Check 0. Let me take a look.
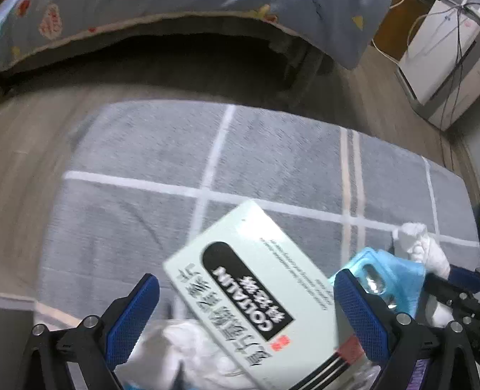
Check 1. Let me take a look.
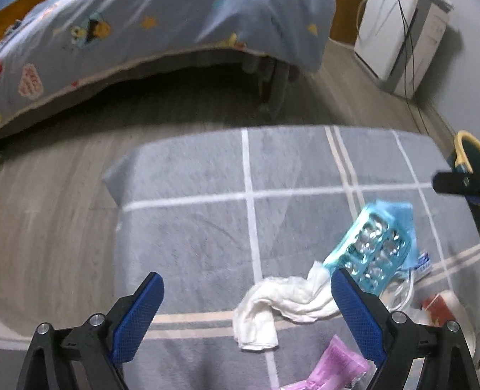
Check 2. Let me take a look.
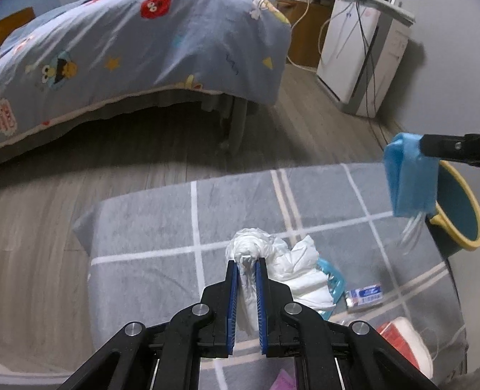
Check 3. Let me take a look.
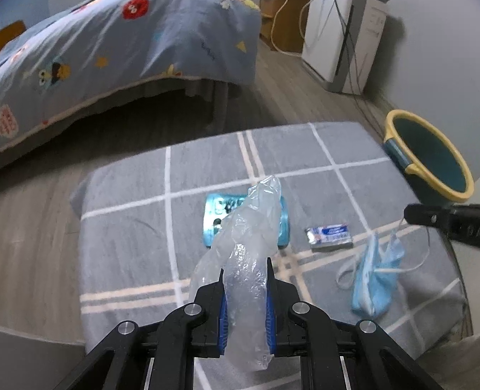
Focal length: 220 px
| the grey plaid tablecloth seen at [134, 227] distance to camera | 25.2 cm |
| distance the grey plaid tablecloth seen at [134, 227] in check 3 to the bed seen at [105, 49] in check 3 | 55.9 cm |
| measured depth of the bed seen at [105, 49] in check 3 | 43.6 cm |
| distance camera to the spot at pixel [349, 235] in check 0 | 15.9 cm |
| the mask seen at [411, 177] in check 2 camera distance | 14.7 cm |
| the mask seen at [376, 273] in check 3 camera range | 18.6 cm |
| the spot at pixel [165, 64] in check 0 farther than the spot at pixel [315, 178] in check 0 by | 41.6 cm |
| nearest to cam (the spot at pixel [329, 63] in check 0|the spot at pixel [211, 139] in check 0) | the spot at pixel [211, 139] in check 0 |
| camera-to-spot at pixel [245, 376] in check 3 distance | 15.6 cm |
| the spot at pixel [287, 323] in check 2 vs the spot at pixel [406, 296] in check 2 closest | the spot at pixel [287, 323] in check 2 |
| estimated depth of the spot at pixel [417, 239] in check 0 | 14.0 cm |
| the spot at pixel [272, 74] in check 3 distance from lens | 103.6 cm |
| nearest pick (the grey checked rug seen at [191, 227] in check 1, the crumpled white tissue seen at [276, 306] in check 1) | the crumpled white tissue |
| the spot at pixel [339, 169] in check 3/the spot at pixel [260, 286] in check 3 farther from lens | the spot at pixel [339, 169] in check 3 |
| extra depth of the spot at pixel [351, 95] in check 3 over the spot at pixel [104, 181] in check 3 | 66.1 cm |
